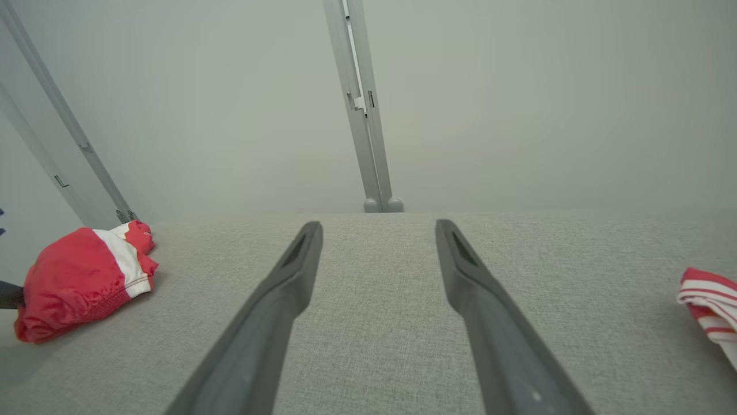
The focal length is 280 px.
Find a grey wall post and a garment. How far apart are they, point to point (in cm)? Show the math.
Grey wall post: pixel (368, 144), depth: about 68.4 cm
Garment: pixel (81, 276), depth: about 30.8 cm
Gap across the image: about 39.7 cm
Depth gap = 68.4 - 30.8 = 37.6 cm
Total distance = sqrt(gap across the image^2 + depth gap^2) = sqrt(39.7^2 + 37.6^2) = 54.7 cm
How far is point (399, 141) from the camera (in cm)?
65.5
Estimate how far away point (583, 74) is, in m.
0.493
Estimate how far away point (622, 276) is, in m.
0.238
